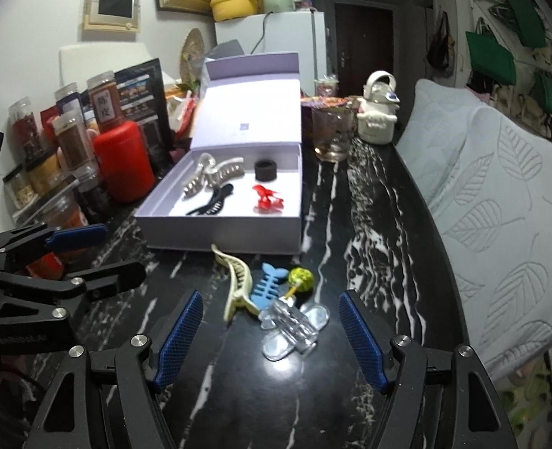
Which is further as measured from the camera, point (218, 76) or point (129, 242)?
point (218, 76)

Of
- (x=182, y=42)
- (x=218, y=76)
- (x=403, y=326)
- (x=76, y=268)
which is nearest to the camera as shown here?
(x=403, y=326)

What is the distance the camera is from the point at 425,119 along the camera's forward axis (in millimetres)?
676

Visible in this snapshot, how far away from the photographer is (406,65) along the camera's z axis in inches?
94.12

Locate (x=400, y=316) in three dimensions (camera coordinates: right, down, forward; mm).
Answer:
(132, 97, 211)

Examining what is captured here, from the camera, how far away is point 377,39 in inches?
98.07

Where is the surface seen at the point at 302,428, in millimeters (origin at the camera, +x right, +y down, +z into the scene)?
(23, 166, 138)

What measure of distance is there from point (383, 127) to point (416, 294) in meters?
0.429

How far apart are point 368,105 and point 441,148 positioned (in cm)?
29.2

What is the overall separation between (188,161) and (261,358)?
1.243 feet

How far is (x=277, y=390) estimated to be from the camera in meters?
0.167

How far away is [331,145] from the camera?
1.502ft

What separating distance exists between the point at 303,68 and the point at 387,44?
118.27 inches

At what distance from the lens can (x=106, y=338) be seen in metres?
0.198

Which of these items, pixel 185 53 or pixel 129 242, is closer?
pixel 129 242

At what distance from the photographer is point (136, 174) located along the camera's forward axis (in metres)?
0.394

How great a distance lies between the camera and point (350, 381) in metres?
0.168

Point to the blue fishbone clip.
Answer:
(266, 283)
